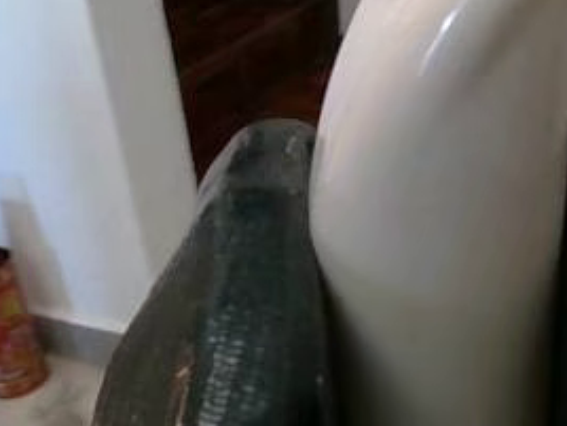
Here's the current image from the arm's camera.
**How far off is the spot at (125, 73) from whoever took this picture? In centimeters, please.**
110.7 centimeters, roughly.

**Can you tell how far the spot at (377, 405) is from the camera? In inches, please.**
2.8 inches or so.

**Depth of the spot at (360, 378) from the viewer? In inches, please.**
Close to 2.7 inches.

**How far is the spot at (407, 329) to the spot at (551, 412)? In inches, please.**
~0.6 inches

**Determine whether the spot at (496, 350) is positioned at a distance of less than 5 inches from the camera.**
Yes.

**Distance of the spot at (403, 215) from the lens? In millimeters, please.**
The depth is 61 millimeters.

